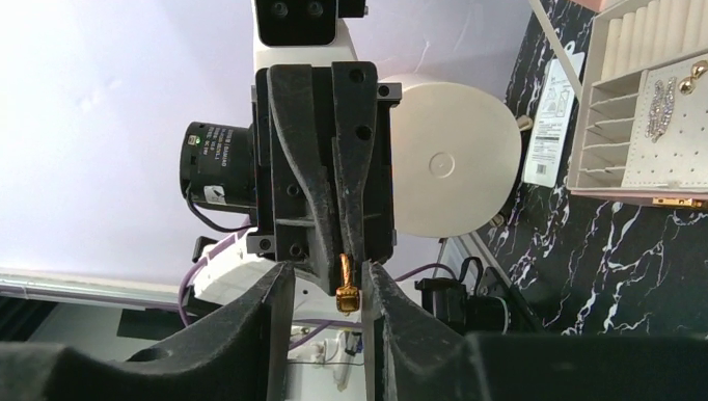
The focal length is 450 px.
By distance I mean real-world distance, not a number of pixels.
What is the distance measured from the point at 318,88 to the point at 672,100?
27.6 cm

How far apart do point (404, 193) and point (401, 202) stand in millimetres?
13

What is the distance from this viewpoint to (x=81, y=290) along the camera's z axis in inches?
36.57

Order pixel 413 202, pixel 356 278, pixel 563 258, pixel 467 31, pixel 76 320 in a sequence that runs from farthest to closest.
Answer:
1. pixel 76 320
2. pixel 467 31
3. pixel 413 202
4. pixel 563 258
5. pixel 356 278

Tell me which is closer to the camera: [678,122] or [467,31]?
[678,122]

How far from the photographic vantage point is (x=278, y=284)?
123 millimetres

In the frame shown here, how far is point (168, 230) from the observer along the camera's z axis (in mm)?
904

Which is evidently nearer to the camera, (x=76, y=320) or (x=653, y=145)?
(x=653, y=145)

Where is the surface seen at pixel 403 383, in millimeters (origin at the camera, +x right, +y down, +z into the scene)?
(7, 25, 59)

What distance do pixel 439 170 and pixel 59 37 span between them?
0.662m

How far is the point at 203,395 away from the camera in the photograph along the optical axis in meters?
0.059

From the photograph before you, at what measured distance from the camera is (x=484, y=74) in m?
0.820

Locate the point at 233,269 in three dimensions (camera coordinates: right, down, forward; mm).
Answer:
(-123, 70, 453)

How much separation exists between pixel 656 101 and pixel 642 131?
24mm

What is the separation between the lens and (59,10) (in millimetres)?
729

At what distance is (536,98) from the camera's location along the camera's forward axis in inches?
26.65

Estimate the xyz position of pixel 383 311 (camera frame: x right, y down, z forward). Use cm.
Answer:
(0.6, 2.4, 9.6)

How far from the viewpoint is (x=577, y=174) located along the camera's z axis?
0.426 m

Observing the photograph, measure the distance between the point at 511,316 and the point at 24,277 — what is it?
96.3 centimetres

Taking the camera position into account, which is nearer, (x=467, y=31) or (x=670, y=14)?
(x=670, y=14)

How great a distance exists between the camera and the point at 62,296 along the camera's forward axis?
0.931 meters

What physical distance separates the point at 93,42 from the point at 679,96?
2.677 feet

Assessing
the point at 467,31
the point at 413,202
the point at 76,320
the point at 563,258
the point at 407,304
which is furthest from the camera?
the point at 76,320
